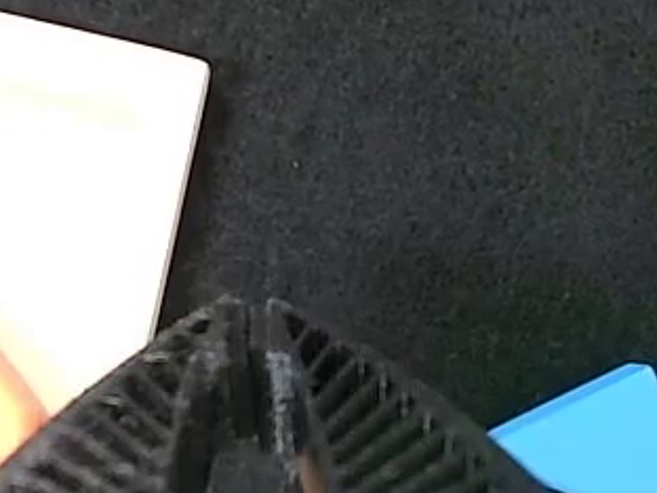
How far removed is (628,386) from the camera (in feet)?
0.52

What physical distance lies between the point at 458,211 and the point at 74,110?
0.07m

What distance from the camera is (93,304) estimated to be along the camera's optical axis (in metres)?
0.16

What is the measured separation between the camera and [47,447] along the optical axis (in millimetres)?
102

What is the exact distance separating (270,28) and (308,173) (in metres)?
0.03

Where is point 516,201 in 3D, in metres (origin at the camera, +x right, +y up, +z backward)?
(0.033, 0.008, -0.165)

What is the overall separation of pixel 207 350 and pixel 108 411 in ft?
0.05

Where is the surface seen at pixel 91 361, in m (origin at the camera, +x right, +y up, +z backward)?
(-0.038, -0.019, -0.156)

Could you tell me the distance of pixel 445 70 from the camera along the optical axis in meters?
0.16

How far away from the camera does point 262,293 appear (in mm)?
160

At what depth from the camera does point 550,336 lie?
16.4 cm

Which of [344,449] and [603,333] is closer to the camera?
[344,449]

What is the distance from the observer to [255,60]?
0.530 ft

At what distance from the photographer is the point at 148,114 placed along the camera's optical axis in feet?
0.52

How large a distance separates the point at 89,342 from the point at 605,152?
0.306ft

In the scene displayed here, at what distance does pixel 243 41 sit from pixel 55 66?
31 mm

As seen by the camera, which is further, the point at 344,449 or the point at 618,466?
the point at 618,466

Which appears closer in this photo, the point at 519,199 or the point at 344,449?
the point at 344,449

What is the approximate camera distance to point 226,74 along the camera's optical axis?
161 mm

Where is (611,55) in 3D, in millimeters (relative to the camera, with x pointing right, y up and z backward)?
(50, 34, -167)
